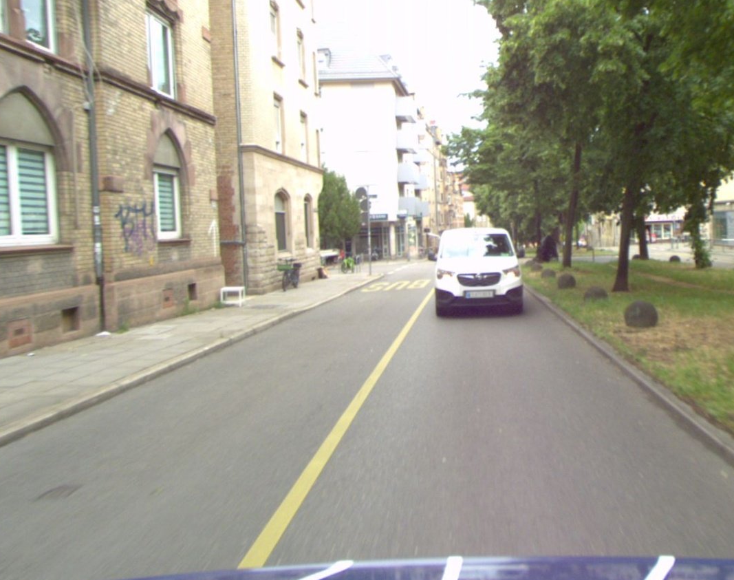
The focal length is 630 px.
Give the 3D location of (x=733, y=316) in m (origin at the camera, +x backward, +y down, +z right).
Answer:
(-9.96, 0.46, 6.30)

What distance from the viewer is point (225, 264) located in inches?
810

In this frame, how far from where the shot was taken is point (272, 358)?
10265 mm

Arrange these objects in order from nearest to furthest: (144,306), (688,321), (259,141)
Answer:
1. (688,321)
2. (144,306)
3. (259,141)

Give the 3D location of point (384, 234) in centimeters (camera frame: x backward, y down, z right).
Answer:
(-5749, -515, 199)

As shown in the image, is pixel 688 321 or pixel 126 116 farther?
pixel 126 116

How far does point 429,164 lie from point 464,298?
223 feet

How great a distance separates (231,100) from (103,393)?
45.6ft

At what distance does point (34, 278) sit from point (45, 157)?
2.14 m

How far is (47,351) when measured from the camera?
430 inches

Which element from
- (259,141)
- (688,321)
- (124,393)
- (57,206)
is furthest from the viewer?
(259,141)

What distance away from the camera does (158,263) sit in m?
14.1

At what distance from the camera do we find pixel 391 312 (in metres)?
15.1

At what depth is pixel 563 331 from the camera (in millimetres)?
10766

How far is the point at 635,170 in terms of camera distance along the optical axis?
13465mm

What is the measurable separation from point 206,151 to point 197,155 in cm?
63

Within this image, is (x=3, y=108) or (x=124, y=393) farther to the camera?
(x=3, y=108)

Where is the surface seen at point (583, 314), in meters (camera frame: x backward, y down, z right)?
(-11.89, 0.46, 4.32)

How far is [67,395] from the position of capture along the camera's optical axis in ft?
26.5

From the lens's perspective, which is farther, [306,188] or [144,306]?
[306,188]

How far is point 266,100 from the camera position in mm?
21164

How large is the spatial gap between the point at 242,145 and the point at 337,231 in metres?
28.5

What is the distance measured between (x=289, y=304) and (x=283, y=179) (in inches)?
248
